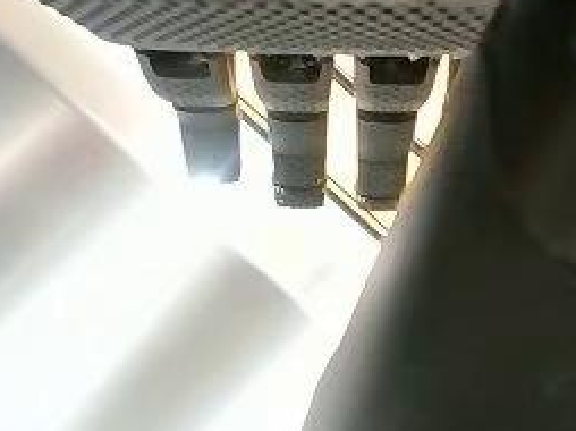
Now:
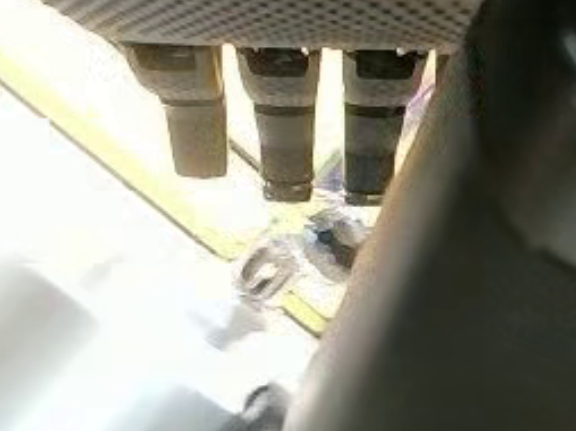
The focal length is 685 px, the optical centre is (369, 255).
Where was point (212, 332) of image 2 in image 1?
hidden
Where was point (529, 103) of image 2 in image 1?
on the gripper
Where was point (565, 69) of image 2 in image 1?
on the gripper
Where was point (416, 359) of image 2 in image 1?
on the gripper
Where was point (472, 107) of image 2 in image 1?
on the gripper
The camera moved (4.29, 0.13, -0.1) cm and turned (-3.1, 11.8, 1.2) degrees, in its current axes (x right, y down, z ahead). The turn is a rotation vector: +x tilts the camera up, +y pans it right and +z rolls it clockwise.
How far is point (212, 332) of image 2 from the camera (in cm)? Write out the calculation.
Same point in image 1: hidden, so can't triangulate
Estimated depth ≈ 37.4 cm
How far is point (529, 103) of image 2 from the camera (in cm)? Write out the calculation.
Same point in image 1: it moves with the camera, so can't triangulate
Estimated depth ≈ 5.2 cm
